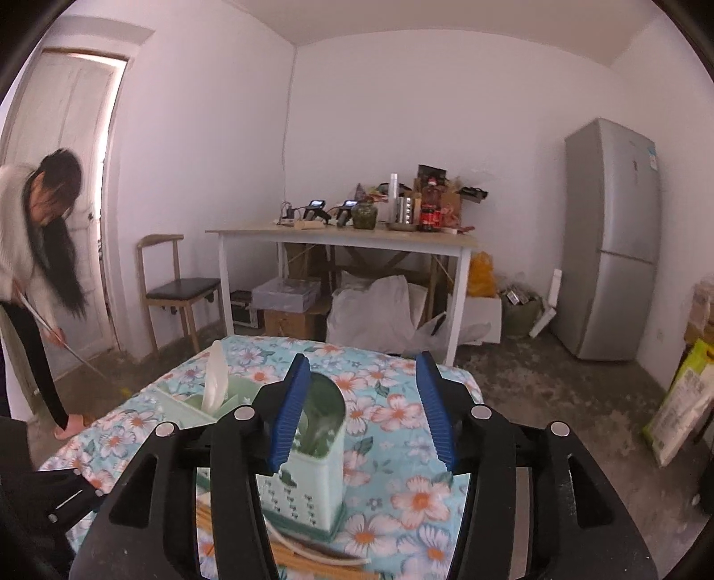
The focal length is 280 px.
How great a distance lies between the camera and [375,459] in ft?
0.921

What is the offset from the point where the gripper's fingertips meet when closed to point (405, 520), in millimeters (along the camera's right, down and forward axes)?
(39, 187, 71)

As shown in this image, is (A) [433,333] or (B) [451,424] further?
(A) [433,333]

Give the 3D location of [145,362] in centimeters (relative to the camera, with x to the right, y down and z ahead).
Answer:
(-125.4, 39.5, 115.7)

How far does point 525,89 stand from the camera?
4.878 feet

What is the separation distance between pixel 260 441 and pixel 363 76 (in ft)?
8.782

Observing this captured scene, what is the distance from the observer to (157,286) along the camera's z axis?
1293 millimetres

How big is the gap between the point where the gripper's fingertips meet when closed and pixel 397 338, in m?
1.393

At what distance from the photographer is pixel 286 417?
0.254ft

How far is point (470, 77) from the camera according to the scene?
1617mm

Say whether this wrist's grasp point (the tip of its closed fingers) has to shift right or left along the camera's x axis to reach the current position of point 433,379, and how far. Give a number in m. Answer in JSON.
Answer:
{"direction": "right", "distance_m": 0.024}

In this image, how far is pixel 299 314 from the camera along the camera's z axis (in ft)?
4.252

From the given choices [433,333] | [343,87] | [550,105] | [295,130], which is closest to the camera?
[433,333]

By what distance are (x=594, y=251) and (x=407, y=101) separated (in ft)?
5.899

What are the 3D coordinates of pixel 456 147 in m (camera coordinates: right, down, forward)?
(0.702, -1.116, 1.809)

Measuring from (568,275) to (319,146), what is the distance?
2.264 m

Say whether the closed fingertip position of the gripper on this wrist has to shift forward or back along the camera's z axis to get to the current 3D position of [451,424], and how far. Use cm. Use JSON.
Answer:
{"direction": "back", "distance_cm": 5.9}

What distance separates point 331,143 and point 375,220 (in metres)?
1.310

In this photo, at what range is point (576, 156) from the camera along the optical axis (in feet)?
4.379

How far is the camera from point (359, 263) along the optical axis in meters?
1.893

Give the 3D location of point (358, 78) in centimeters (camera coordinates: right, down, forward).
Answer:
(-6.2, -191.8, 189.3)

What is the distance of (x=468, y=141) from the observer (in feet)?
5.800

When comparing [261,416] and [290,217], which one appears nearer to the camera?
[261,416]

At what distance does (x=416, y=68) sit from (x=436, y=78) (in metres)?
0.208

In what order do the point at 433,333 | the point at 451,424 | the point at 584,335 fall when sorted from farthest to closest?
the point at 584,335, the point at 433,333, the point at 451,424

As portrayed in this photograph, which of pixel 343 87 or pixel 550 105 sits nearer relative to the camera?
pixel 550 105

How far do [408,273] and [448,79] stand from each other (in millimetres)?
1690
